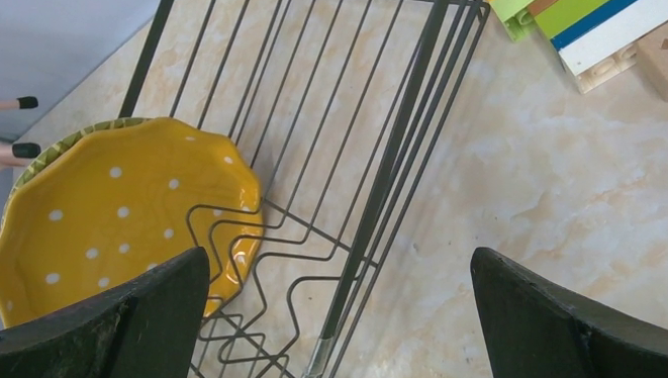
Question: Is the surface at (x=222, y=105) farther from the camera than the surface at (x=178, y=306), or is it the other way around?
Answer: The surface at (x=222, y=105).

Question: Is the surface at (x=292, y=36) farther from the camera than the surface at (x=374, y=361), or is it the other way around?
Answer: The surface at (x=292, y=36).

Question: Is the surface at (x=89, y=82) farther from the camera than the surface at (x=629, y=173), or is it the other way around?
Answer: The surface at (x=89, y=82).

Question: Could you estimate how far the surface at (x=83, y=246) is from the camera? A rough figure will do.
Answer: 30 cm.

Question: Quick check: how far is the surface at (x=374, y=361) from the surface at (x=89, y=82)? A rough figure will do.
Answer: 61 cm.

Question: If you measured straight from the surface at (x=292, y=36) to the surface at (x=222, y=105) with a ruler, what would you get? A rough figure will do.
Answer: 11 cm.

